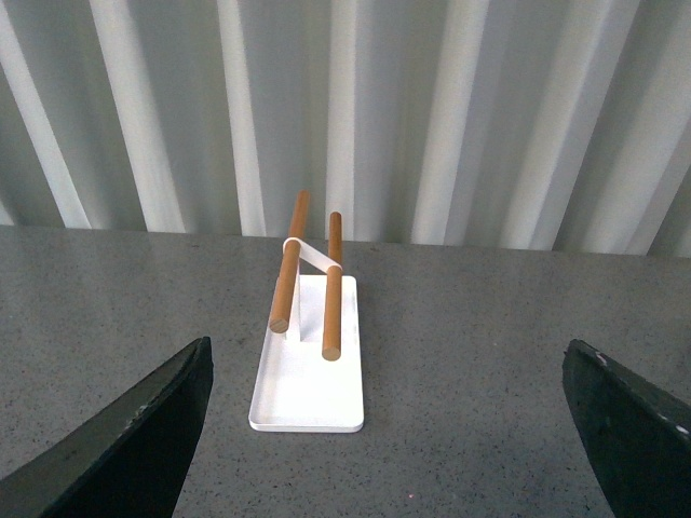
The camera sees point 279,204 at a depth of 69.0 cm.
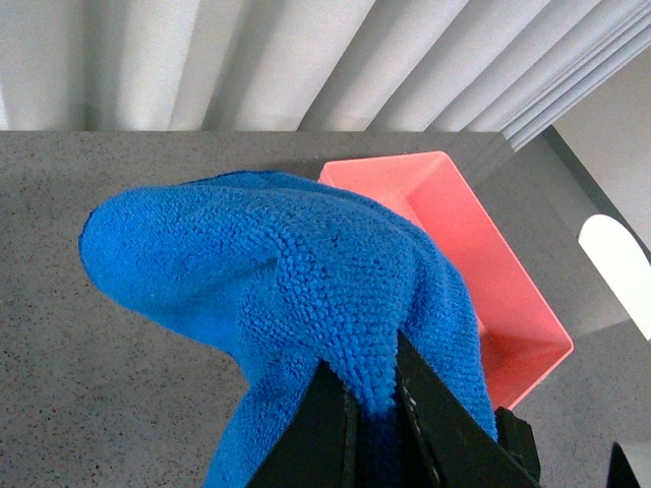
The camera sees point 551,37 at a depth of 69.9 cm.
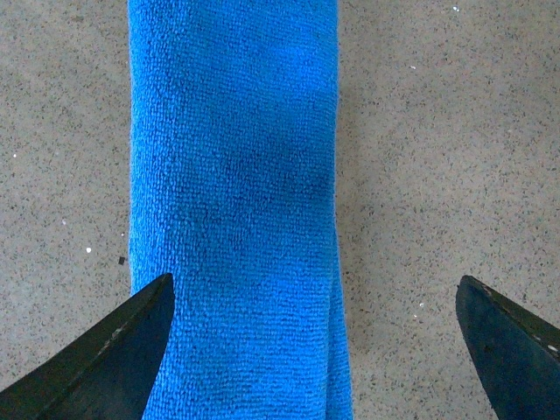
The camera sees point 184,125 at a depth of 15.1 cm.
